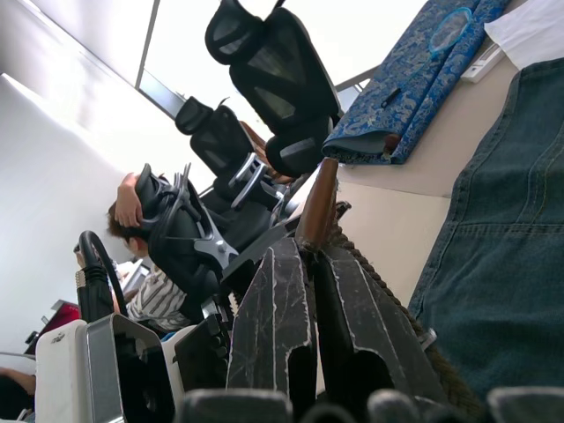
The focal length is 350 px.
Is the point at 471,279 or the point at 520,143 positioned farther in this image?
the point at 520,143

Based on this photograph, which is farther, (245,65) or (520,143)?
(245,65)

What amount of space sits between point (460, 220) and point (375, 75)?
394 millimetres

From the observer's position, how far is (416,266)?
34.5 centimetres

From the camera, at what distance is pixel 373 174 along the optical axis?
516 mm

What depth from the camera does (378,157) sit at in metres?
0.529

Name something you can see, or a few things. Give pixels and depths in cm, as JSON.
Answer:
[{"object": "person", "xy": [151, 292], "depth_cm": 124.6}]

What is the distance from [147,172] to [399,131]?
38.76 inches

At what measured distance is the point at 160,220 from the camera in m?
1.133

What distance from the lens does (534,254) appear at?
254 millimetres

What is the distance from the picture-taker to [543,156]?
0.299 metres

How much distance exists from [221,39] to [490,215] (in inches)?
41.50

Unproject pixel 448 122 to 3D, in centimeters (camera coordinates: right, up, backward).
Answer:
(21.5, 11.6, -44.8)

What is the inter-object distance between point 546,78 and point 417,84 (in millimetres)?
187

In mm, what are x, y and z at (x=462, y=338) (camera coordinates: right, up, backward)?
(132, -94, -254)

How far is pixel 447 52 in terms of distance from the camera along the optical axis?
52.2cm

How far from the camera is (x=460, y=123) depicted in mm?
427
